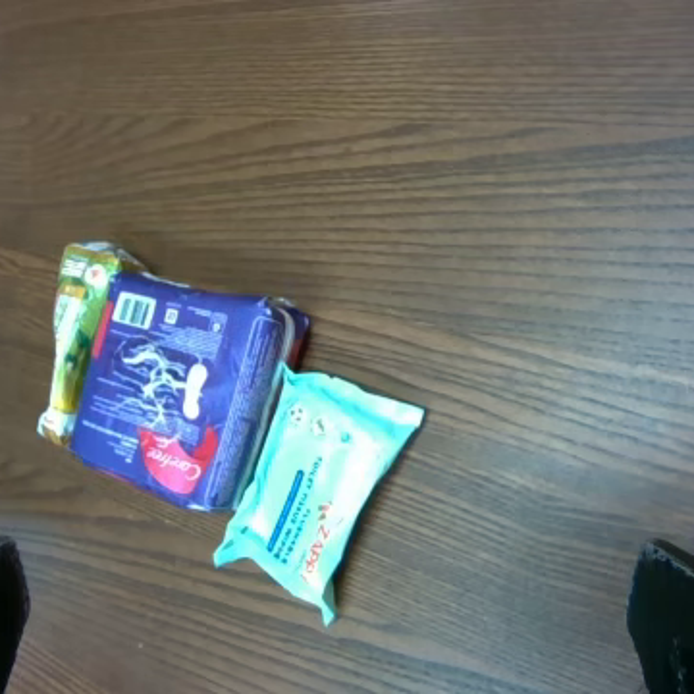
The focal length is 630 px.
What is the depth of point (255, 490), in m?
0.354
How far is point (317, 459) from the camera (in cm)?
34.6
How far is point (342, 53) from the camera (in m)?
0.410
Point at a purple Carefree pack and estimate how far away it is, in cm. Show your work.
Position in the image: (195, 346)
Opposite edges: (148, 490), (214, 293)
Size in pixels = sqrt((214 - 148)^2 + (490 - 293)^2) = 208 px
True size ≈ 12.0 cm
Distance = focal length * true size / size in pixels = 630 * 12.0 / 208 = 36.3 cm
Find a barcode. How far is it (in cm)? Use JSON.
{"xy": [133, 307], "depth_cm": 38.4}
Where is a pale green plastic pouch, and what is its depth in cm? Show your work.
Position in the image: (340, 427)
Opposite edges: (282, 585), (355, 386)
Size in pixels = sqrt((355 - 282)^2 + (585 - 386)^2) = 212 px
True size ≈ 11.9 cm
Distance = focal length * true size / size in pixels = 630 * 11.9 / 212 = 35.4 cm
